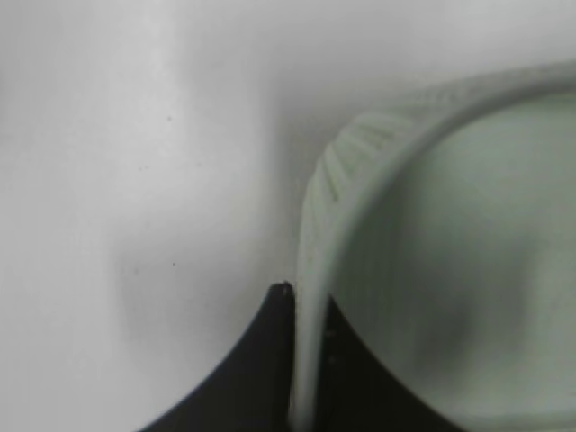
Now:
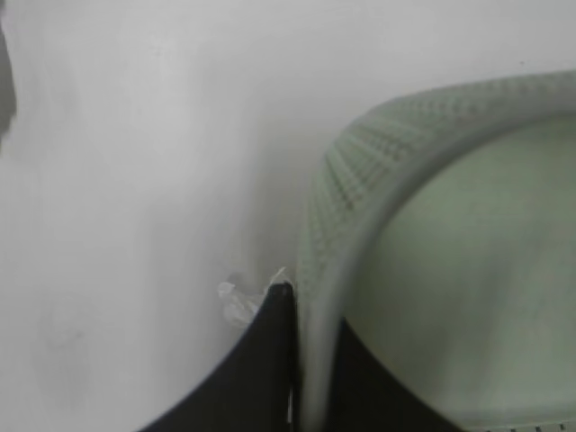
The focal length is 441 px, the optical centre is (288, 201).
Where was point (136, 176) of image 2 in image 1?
out of view
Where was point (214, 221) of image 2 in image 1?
out of view
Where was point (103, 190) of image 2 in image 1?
out of view
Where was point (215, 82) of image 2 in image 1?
out of view
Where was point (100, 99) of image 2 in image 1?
out of view
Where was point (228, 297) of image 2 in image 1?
out of view
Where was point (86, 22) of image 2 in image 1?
out of view
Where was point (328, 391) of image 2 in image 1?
on the gripper
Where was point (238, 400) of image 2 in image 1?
on the gripper
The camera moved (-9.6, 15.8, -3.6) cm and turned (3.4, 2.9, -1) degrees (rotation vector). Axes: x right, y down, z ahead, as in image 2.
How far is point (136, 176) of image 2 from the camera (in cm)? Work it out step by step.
In image 1: out of view, so can't triangulate
Depth ≈ 19.7 cm
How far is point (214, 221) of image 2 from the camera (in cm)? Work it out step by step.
In image 1: out of view, so can't triangulate
Depth ≈ 20.5 cm
